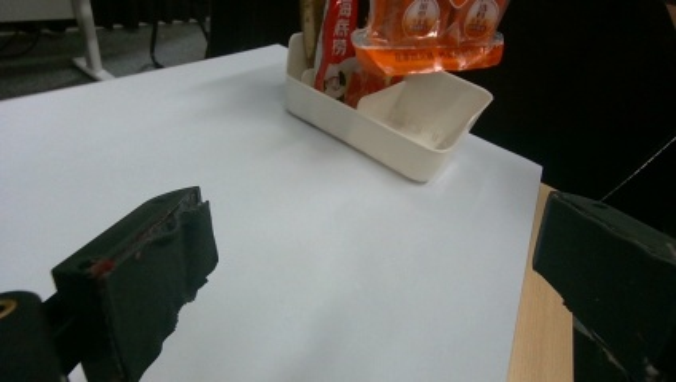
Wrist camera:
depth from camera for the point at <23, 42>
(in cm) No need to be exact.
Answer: 169 cm.
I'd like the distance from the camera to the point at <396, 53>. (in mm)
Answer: Depth: 359 mm.
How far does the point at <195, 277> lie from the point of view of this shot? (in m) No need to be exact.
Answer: I'd estimate 0.08 m.
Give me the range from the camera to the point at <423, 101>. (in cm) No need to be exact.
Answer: I'd say 48 cm.
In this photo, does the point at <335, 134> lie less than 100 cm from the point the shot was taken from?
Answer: Yep
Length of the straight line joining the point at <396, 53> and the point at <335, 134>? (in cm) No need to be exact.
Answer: Roughly 12 cm in a straight line.
